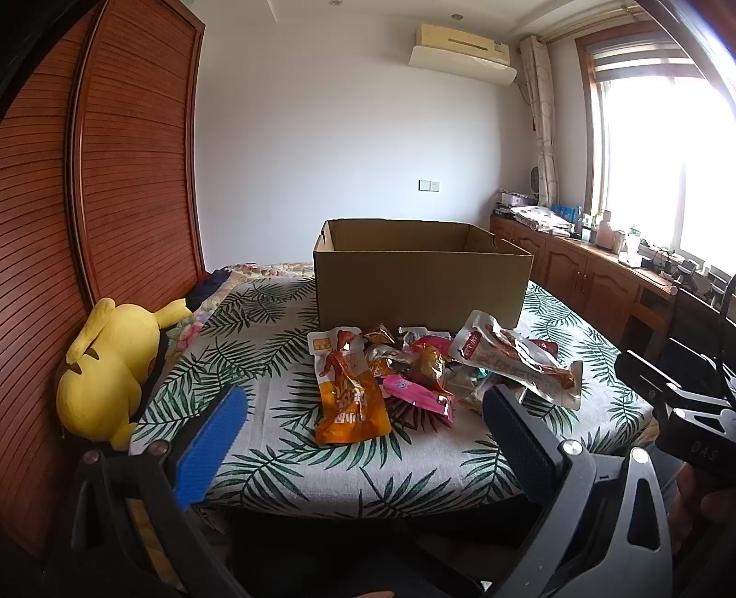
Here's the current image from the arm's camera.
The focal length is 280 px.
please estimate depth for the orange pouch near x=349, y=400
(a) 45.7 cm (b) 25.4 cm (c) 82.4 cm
(b)
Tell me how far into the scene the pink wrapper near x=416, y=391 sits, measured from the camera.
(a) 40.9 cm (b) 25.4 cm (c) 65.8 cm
(b)
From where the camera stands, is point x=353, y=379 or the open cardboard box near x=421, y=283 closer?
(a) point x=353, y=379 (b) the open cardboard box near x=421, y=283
(a)
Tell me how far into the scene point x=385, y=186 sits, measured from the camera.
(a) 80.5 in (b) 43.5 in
(a)
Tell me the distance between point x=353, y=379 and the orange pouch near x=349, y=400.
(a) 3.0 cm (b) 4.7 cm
(a)
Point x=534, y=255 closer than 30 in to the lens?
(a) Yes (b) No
(b)
